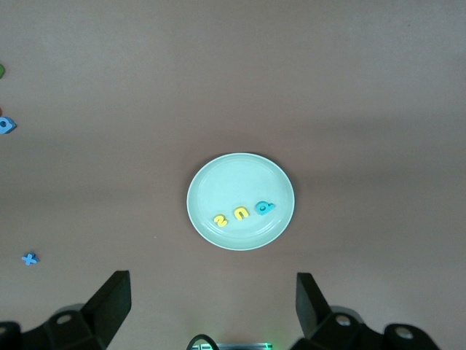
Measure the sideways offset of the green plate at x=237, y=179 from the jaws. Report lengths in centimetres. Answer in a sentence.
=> The left-right offset of the green plate at x=237, y=179 with respect to the end effector is 1.8 centimetres right.
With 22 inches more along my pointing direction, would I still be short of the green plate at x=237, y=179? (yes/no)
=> No
